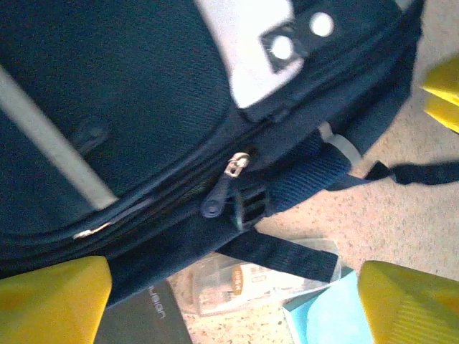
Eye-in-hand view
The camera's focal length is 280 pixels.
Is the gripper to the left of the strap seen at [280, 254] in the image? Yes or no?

Yes

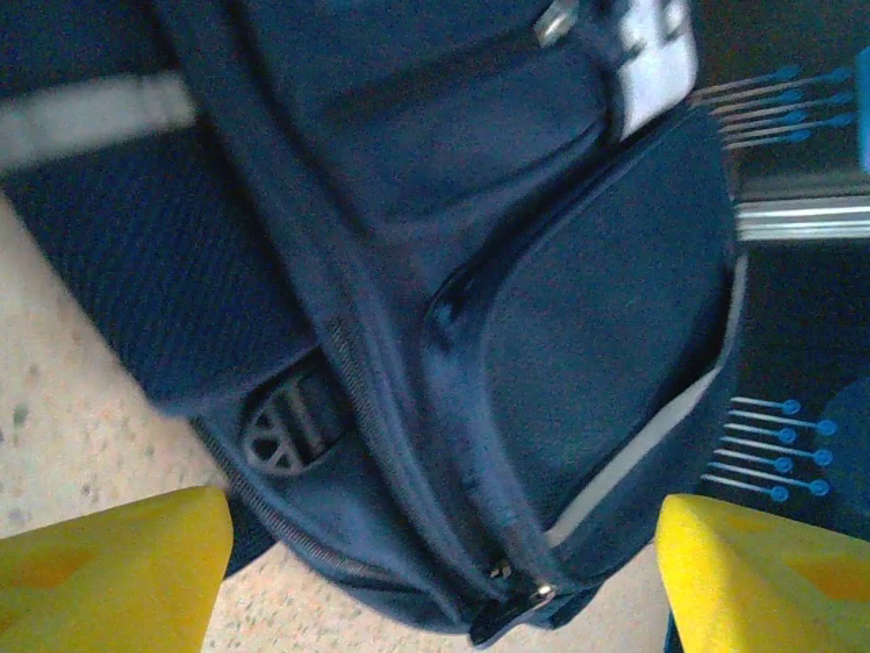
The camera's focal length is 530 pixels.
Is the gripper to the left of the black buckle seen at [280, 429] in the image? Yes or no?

No

